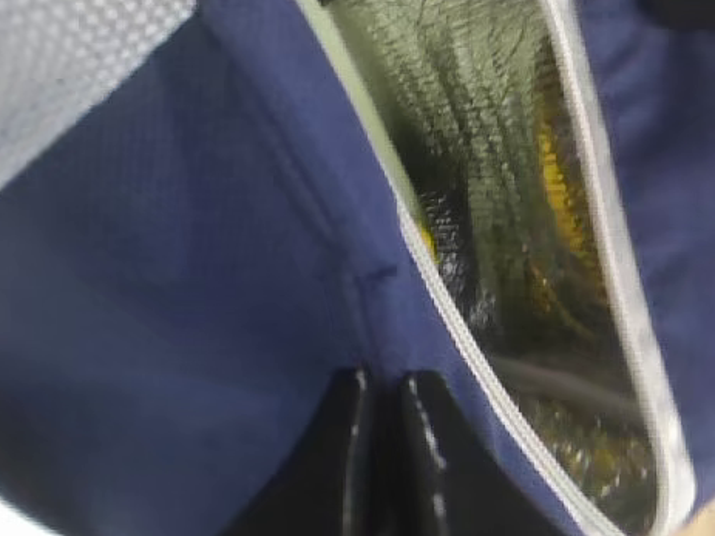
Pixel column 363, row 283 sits 108 mm from the camera.
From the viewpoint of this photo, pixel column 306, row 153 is 101 mm away.
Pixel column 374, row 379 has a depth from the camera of 111 mm.
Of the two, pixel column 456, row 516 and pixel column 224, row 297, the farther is pixel column 224, row 297.
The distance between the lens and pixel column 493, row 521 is 78 mm.
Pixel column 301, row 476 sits 87 mm from the camera.
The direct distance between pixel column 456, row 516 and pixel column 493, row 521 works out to 4 mm.
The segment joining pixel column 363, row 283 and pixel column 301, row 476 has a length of 31 mm.
